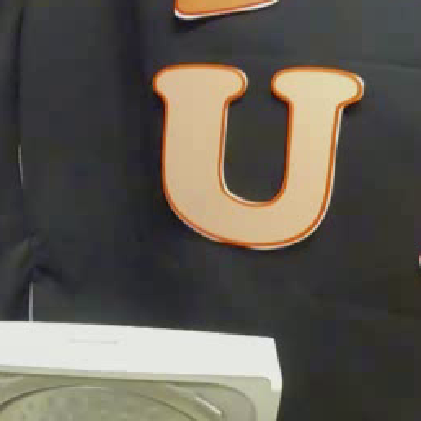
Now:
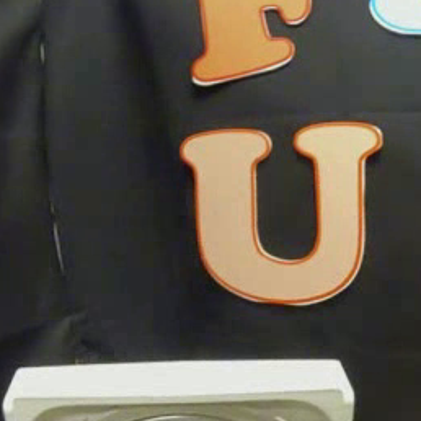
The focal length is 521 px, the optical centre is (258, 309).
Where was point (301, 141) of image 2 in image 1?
[278, 83]
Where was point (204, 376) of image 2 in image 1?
[121, 334]
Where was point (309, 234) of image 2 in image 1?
[276, 178]
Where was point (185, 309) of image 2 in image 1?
[143, 239]
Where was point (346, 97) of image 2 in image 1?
[333, 43]
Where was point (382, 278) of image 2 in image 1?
[346, 230]
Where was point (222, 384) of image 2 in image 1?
[137, 345]
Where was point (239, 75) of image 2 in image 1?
[223, 11]
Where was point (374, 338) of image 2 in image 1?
[330, 291]
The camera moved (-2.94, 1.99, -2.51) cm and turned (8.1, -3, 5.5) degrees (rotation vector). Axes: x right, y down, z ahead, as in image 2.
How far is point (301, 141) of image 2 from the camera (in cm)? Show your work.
In image 1: (278, 83)
Lens distortion: too large to triangulate
Depth: about 76.7 cm
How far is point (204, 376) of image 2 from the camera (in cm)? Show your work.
In image 1: (121, 334)
Lens distortion: too large to triangulate
Depth: about 34.1 cm
